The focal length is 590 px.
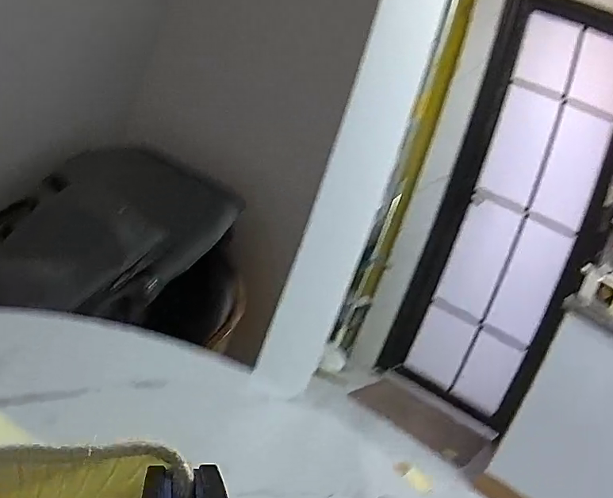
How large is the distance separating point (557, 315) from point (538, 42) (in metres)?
1.17

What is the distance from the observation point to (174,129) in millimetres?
1097

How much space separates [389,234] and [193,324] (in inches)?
72.68

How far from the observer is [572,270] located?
227.8 centimetres

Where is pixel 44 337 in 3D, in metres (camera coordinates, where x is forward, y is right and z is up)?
(0.496, -0.239, -0.078)

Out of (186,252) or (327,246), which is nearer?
(186,252)

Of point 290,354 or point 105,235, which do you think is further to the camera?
point 290,354

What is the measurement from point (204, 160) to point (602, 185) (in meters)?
1.82

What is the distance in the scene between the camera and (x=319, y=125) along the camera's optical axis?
3.097ft

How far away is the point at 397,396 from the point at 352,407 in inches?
13.36

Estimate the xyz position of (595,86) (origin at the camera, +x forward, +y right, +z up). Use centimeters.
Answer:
(224.7, 126.0, 72.4)

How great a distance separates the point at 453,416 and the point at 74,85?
2.14 m

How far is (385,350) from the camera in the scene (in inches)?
106.23

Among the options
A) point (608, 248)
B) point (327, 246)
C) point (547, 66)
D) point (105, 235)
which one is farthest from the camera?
point (547, 66)

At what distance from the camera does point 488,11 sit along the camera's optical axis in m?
2.44

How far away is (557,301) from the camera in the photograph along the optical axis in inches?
91.40

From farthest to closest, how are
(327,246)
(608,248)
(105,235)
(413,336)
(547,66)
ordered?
(413,336) > (547,66) > (608,248) > (327,246) > (105,235)

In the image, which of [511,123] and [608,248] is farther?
[511,123]

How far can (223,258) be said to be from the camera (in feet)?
3.14

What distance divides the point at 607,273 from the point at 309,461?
1811 millimetres

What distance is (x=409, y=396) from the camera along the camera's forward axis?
2.59m

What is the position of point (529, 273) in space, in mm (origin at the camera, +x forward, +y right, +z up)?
(2407, 963, -75)

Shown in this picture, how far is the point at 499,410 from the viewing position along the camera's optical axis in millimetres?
2433
